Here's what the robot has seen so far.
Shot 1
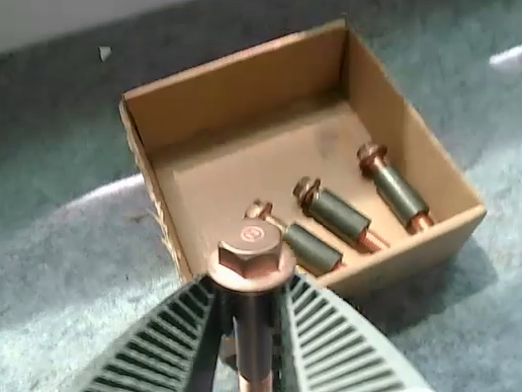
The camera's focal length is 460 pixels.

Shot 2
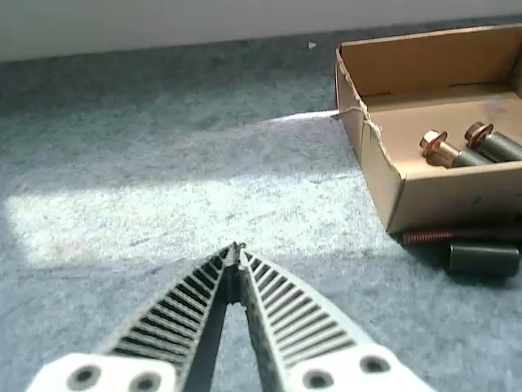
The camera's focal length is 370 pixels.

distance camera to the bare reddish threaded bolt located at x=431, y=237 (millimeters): 214
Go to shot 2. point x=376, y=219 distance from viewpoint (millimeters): 235
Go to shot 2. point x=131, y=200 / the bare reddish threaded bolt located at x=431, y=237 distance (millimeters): 200
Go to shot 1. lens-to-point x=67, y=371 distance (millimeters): 243
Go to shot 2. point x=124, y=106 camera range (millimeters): 351
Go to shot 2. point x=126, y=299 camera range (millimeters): 213
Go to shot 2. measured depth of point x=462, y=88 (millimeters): 314
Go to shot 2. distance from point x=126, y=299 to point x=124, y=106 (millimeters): 206
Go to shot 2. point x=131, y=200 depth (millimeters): 266
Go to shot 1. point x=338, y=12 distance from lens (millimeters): 382
